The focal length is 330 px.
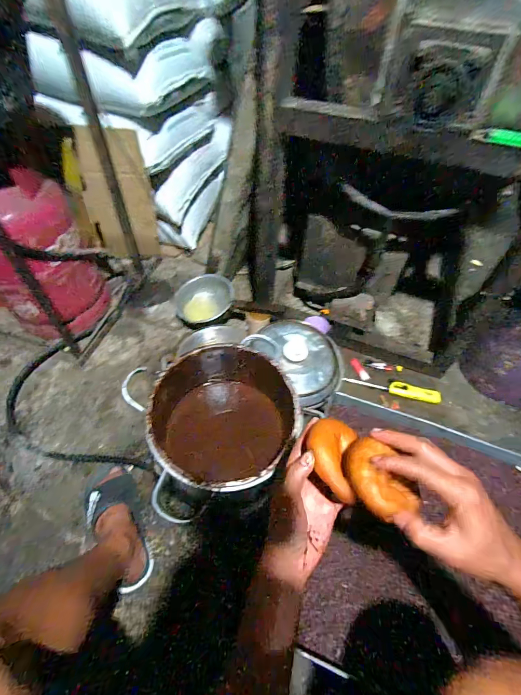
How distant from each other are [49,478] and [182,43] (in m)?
1.285

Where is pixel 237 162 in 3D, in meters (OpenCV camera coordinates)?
(-0.058, -0.466, 0.840)

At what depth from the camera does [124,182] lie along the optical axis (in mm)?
1056

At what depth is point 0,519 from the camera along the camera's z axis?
75.9 cm

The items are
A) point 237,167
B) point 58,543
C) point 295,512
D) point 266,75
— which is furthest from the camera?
point 237,167

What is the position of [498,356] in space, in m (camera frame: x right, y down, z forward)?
(0.653, 0.023, 0.914)

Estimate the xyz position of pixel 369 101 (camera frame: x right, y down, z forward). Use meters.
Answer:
(0.231, -0.520, 0.705)

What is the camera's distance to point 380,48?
647 mm

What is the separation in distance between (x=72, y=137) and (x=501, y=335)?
1252 millimetres

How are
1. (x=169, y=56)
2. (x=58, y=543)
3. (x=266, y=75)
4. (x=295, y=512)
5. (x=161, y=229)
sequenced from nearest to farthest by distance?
(x=295, y=512), (x=266, y=75), (x=58, y=543), (x=169, y=56), (x=161, y=229)

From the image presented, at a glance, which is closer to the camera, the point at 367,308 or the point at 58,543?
the point at 58,543

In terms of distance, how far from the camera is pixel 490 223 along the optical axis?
74.4cm

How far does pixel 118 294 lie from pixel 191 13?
881 millimetres

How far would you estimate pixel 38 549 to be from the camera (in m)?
0.688

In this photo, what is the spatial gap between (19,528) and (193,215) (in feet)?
3.498

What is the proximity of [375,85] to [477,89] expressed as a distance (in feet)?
0.614

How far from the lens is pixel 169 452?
2.014 ft

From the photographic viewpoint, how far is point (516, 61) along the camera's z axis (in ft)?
1.887

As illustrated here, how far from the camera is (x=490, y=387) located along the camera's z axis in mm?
960

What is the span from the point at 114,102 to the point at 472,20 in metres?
0.836

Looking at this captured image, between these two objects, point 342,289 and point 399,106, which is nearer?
point 399,106

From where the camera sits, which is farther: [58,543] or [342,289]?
[342,289]

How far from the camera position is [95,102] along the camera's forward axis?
2.910ft
